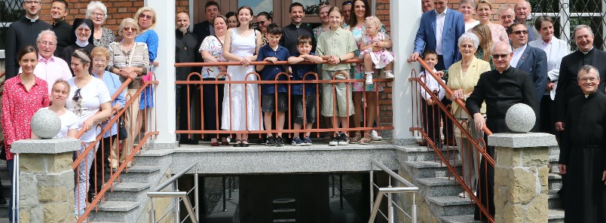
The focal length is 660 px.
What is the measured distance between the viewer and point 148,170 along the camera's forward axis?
607cm

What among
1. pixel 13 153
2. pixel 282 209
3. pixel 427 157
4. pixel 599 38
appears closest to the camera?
pixel 13 153

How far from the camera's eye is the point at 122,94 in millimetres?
5985

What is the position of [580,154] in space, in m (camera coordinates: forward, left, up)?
(5.28, -2.21, -0.34)

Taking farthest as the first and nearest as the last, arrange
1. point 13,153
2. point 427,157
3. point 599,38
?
point 599,38, point 427,157, point 13,153

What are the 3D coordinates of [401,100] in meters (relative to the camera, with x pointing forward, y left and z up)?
(6.75, -1.01, 0.11)

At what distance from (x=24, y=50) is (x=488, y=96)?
12.7ft

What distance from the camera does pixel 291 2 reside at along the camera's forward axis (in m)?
8.93

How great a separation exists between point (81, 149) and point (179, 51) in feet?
7.06

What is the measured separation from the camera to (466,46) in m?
5.73

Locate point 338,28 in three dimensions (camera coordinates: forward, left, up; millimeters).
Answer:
(6922, -377, 878)

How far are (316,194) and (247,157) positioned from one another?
4330 mm

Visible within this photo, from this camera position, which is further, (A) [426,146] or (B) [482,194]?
(A) [426,146]

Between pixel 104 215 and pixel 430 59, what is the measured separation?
3.43 meters

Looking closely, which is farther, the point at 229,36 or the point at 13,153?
the point at 229,36

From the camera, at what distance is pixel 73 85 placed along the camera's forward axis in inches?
221

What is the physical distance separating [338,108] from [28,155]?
3297mm

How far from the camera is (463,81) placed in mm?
5832

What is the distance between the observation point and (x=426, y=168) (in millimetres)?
6255

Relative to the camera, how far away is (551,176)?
6.28 metres

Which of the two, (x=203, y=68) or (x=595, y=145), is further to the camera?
(x=203, y=68)

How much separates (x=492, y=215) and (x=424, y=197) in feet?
2.56

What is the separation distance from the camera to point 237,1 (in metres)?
8.90
